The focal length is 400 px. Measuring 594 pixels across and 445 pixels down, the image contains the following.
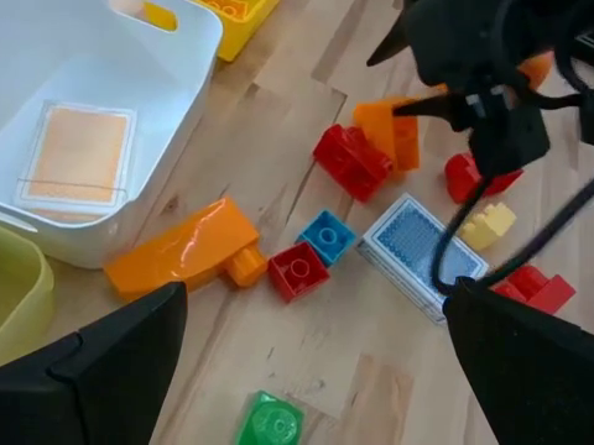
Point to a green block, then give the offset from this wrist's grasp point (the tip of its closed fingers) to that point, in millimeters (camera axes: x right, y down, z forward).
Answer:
[276, 419], offset (-17, 89, 109)

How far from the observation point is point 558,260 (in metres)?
0.38

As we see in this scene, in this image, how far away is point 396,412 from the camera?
27.3 centimetres

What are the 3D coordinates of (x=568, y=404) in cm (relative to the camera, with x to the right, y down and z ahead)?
(4.5, 3.0, 6.8)

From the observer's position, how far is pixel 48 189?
0.25 metres

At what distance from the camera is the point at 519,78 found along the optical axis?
228mm

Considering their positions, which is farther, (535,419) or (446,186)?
(446,186)

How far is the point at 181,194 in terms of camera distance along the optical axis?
304 millimetres

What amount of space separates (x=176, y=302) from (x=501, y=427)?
0.08 meters

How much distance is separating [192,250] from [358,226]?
14.3cm

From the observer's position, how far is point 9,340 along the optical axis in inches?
7.36

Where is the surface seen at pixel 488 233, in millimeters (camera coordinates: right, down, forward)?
(158, 9, 338)

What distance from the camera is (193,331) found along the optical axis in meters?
0.26

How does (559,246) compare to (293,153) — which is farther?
(559,246)

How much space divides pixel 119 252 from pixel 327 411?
0.17 meters

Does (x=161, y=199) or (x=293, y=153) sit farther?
(x=293, y=153)

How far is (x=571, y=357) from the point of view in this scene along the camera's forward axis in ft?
0.22

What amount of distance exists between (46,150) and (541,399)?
30.3 cm
